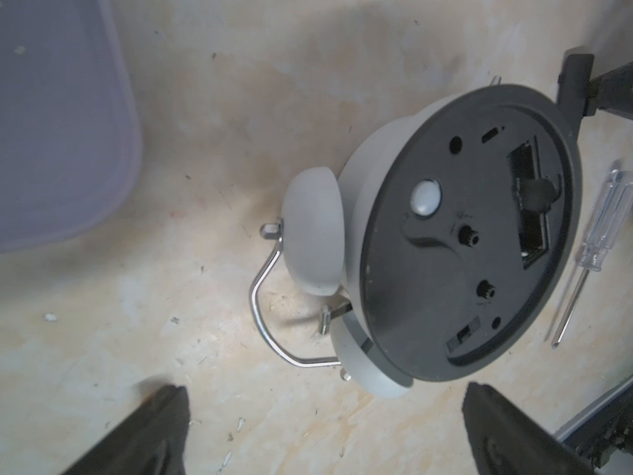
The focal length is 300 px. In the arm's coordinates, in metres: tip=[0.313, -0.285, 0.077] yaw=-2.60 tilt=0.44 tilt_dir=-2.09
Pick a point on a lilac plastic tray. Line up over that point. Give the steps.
Lilac plastic tray: pixel (10, 159)
Spot straight below the gripper: (269, 299)
Gap right in the image ≈ -0.084 m
Gap up in the image ≈ 0.067 m
Image right, in the arm's axes = (cos(yaw), sin(yaw)) = (cos(-2.60), sin(-2.60)) = (-0.857, -0.516)
Image up, in the arm's axes = (-sin(yaw), cos(yaw)) = (0.516, -0.857)
Move = gap right · image right + gap up · image up = -0.084 · (-0.857, -0.516) + 0.067 · (0.516, -0.857) = (0.107, -0.014) m
New position = tip + move = (0.313, -0.285) + (0.107, -0.014) = (0.420, -0.299) m
Length of the move = √(0.107² + (-0.014)²) = 0.108 m
Lined up before the move (within 0.02 m)? 0.108 ≥ 0.02, so no
